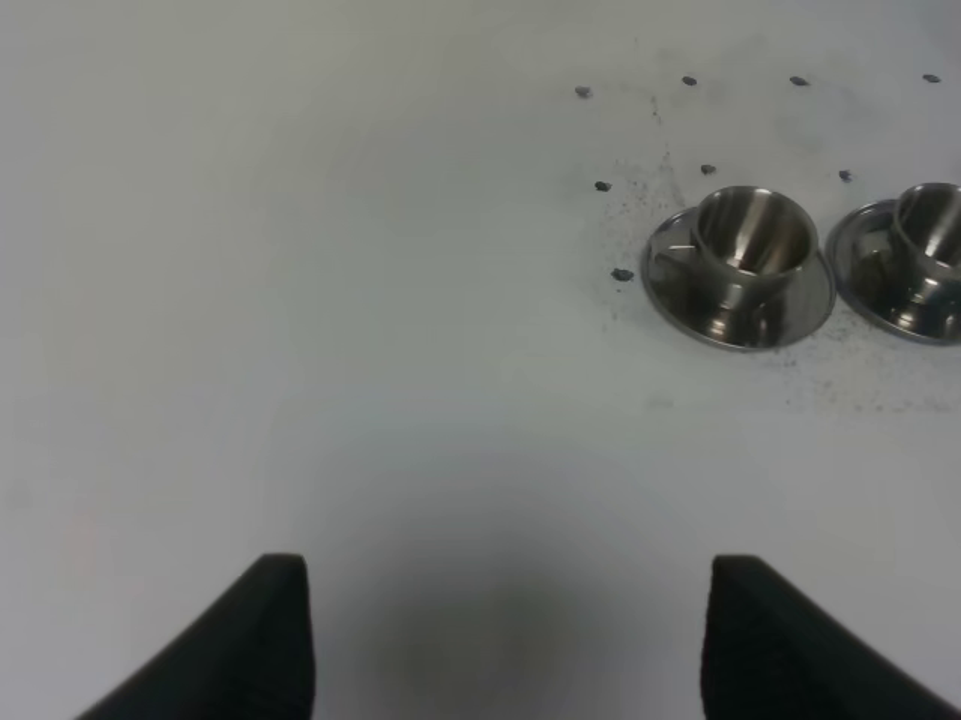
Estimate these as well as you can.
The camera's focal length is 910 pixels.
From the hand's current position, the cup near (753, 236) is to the right.
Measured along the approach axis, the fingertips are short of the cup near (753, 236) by 33.6 cm.
